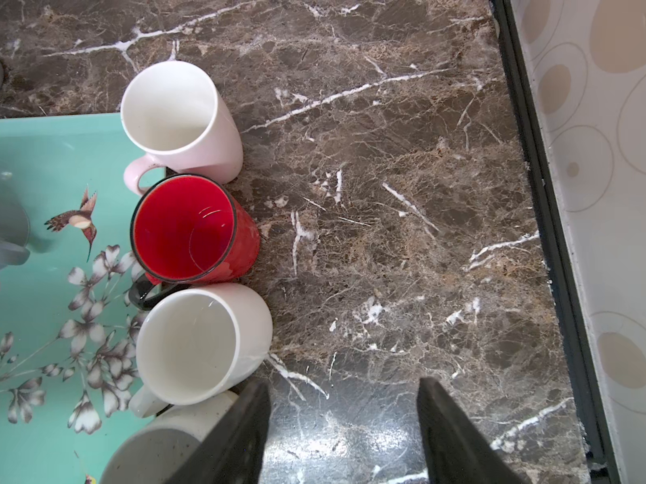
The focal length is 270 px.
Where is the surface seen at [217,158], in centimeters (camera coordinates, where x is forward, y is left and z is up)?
(26.4, 9.8, 7.4)

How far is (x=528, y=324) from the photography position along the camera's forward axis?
287 mm

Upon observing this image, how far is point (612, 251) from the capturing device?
11.50 inches

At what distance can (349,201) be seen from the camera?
1.056ft

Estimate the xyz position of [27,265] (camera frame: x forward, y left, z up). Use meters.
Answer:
(0.324, 0.324, -0.025)

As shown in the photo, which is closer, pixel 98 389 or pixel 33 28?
pixel 98 389

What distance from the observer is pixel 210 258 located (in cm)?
31.1

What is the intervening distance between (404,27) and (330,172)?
219 mm

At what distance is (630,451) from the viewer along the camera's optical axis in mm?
289

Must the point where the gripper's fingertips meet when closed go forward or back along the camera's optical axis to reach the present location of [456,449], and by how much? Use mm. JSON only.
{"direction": "back", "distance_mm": 32}

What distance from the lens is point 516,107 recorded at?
0.342m

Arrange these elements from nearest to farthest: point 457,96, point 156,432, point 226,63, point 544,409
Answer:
point 156,432 → point 544,409 → point 457,96 → point 226,63

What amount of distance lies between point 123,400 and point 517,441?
16.14 inches

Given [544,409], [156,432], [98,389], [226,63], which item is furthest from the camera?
[226,63]

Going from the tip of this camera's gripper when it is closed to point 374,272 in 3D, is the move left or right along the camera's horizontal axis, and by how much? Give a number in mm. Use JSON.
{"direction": "right", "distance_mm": 52}

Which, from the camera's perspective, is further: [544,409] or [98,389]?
[98,389]

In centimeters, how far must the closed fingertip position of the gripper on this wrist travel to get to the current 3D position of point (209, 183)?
20.8

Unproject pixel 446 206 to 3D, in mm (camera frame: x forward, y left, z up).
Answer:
(314, -149, 40)

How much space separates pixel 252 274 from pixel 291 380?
115 millimetres

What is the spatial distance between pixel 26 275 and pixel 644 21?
0.690 m

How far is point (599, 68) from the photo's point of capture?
0.951ft

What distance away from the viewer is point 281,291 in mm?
309

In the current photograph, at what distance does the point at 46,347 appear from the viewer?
307 mm

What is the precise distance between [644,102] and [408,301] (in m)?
0.304

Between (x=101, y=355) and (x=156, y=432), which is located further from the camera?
(x=101, y=355)

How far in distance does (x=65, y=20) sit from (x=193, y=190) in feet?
1.112

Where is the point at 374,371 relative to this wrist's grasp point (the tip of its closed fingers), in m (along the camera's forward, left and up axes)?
(0.194, -0.048, -0.080)
